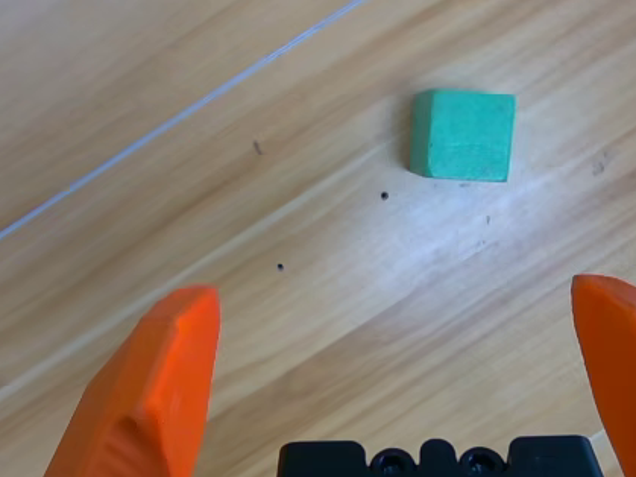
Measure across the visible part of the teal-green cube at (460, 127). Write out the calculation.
Physical size ≈ 4.1 cm
Edge pixels: (456, 180), (464, 89)
Apparent size = sqrt((464 - 456)^2 + (180 - 89)^2) = 91 px
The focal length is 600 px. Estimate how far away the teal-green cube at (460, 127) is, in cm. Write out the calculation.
Depth = focal length * physical size / apparent size = 600 * 4.1 / 91 = 27.0 cm
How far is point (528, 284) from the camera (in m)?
0.338
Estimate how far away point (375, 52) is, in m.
0.301
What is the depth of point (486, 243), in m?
0.330
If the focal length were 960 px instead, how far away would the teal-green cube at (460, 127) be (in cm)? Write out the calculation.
Depth = focal length * physical size / apparent size = 960 * 4.1 / 91 = 43.3 cm
